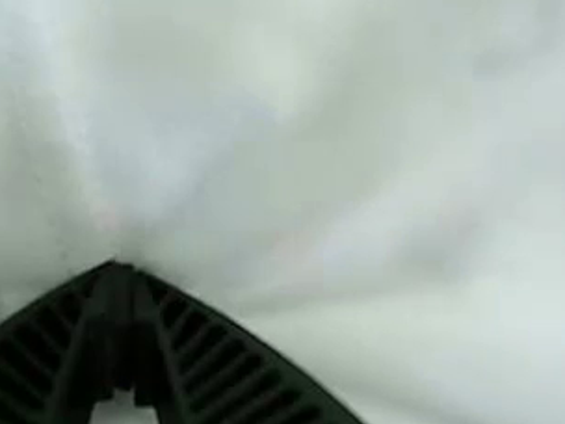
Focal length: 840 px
From this vantage point, how far off is point 302,116? Reply in plain English. About 119 millimeters from the camera.
Estimate depth: point 188,263. Reply in plain English. Roughly 123 millimeters from the viewpoint.
How far away from the viewer does point 389,333 sit? Reply in plain English. Looks like 131 millimeters.
Estimate depth: point 313,209. Reply in plain English. Estimated at 124 millimeters.
Determine the additional camera distance of point 298,331 over point 0,43. Reply in plain English. Approximately 21 millimeters.
Estimate depth: point 131,159. Reply in plain English. 119 millimeters or so.
